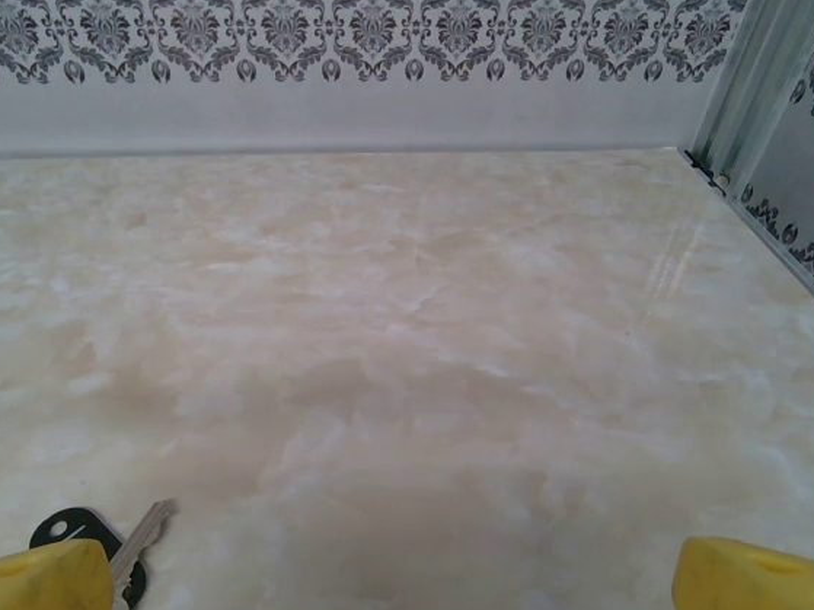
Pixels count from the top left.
> if the hand moves 4 centimeters straight ahead, does it still fall short of the key
True or false?
True.
> gripper has to go left to reach the key? True or false?
True.
